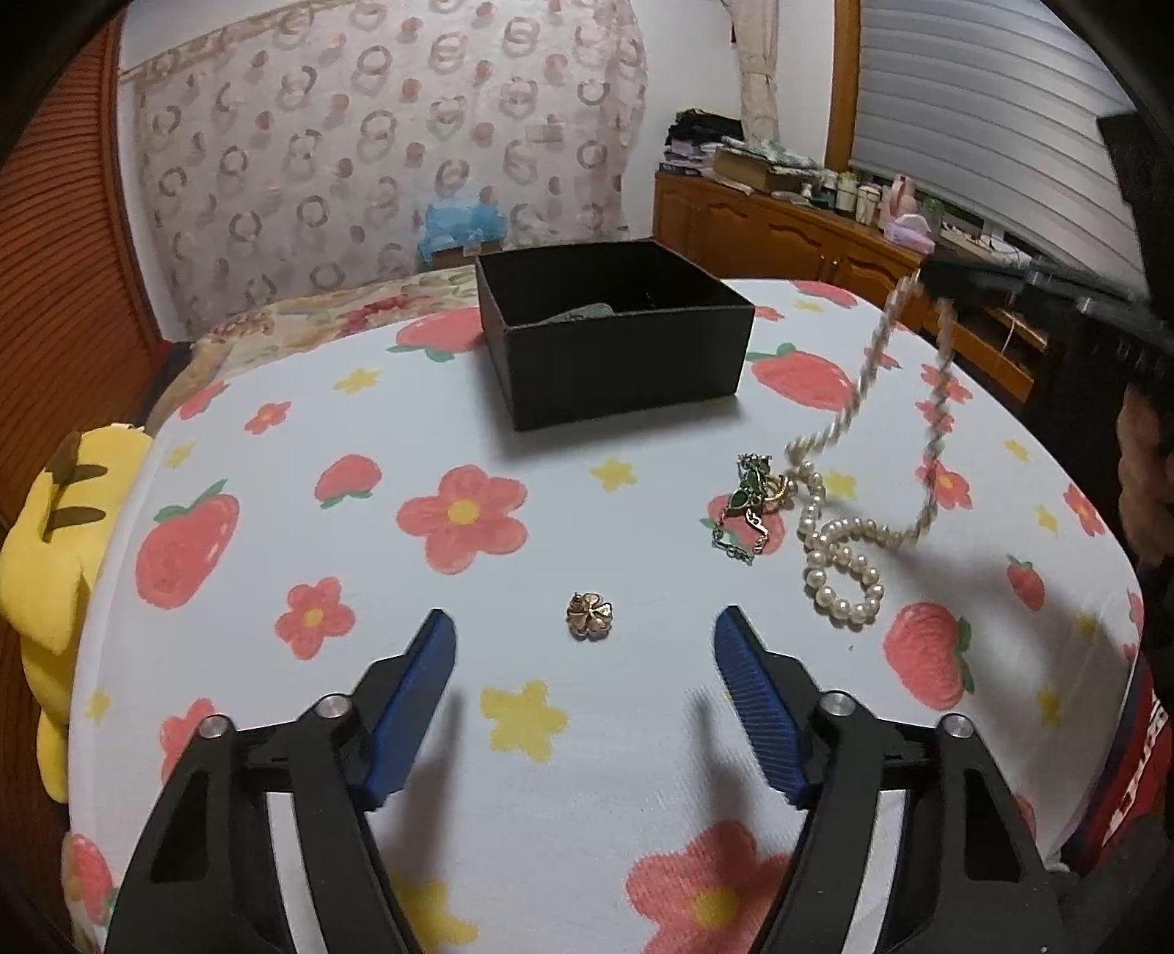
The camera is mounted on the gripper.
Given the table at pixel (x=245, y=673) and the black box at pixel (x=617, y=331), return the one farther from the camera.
black box

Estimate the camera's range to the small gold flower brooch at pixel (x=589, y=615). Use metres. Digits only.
0.15

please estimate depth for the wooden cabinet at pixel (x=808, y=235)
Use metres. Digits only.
1.23

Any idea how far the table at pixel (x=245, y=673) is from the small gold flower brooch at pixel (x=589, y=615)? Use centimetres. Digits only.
13

